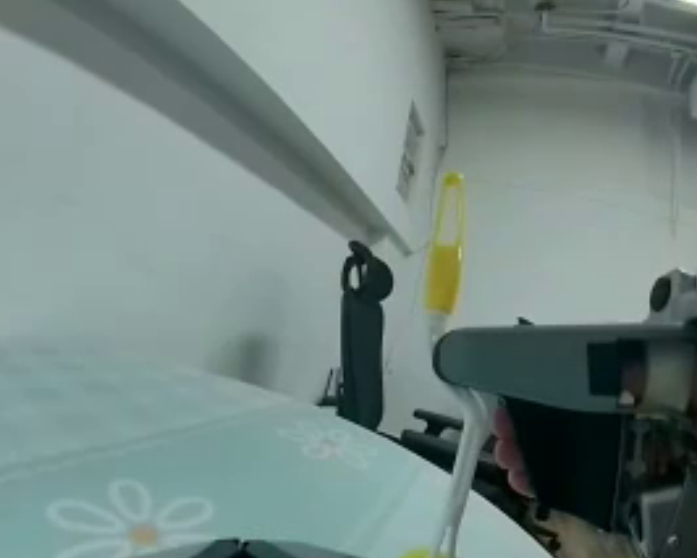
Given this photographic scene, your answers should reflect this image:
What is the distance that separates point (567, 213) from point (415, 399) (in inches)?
70.56

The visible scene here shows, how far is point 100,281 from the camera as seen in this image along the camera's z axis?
0.809 m

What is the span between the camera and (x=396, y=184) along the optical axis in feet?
7.830

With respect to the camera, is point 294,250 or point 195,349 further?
point 294,250

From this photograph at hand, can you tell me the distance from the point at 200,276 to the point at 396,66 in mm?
1628

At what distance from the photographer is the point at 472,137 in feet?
10.568

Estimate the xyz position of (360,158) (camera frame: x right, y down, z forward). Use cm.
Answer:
(6.2, -53.7, 179.3)

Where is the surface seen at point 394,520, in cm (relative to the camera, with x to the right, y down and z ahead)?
(6.3, 26.7, 40.2)

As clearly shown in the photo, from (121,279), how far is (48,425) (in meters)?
0.600

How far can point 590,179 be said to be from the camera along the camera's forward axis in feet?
9.563

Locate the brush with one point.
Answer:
(462, 472)

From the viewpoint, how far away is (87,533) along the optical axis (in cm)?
20.9

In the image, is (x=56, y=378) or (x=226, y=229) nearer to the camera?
(x=56, y=378)

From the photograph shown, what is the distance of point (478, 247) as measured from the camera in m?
3.093

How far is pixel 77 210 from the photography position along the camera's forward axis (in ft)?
2.388

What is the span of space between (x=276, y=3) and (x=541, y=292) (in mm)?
2603

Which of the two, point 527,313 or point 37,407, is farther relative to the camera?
point 527,313

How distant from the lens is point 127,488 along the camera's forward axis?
0.286 meters
